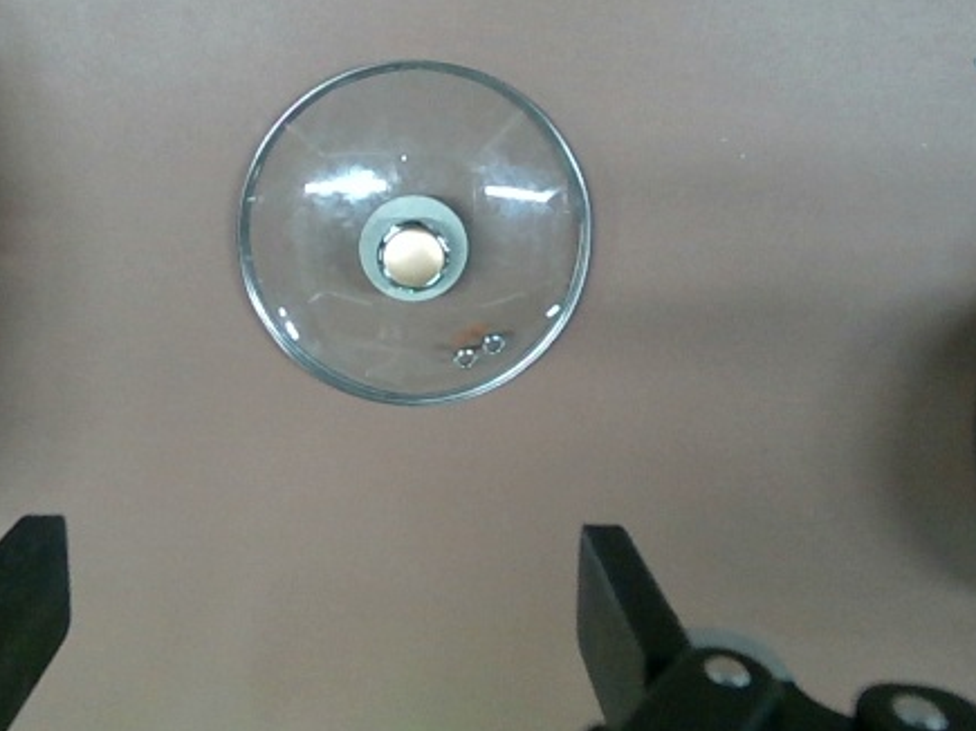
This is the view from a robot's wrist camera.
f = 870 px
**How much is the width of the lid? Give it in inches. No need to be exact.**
10 inches wide.

